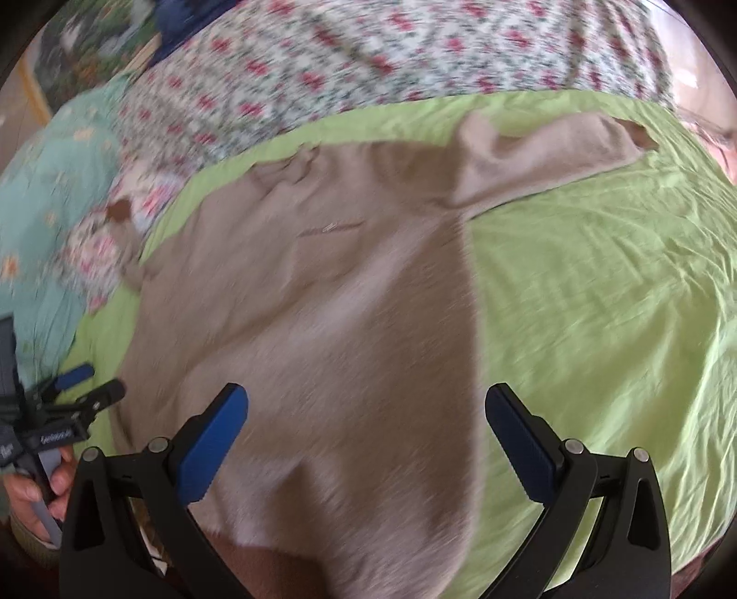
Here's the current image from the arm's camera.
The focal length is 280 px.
Relative to the spot at (558, 384), how far back does the spot at (249, 210) sit? In cm, please. Round it. Number only.
23

Depth estimate for the spot at (234, 201), please. In cm, please. Round it. Number only.
39

How long would a straight line from the spot at (496, 322) to the spot at (265, 401) be? In cm, please. Round it. Number only.
18

Which is closer: the spot at (265, 401), the spot at (271, 240)?
spot at (265, 401)

does the spot at (496, 322) sit further than 10cm away from the lens
Return a boolean.
True

Would you say the spot at (246, 77) sits under 20cm away from the camera? Return a boolean.
False

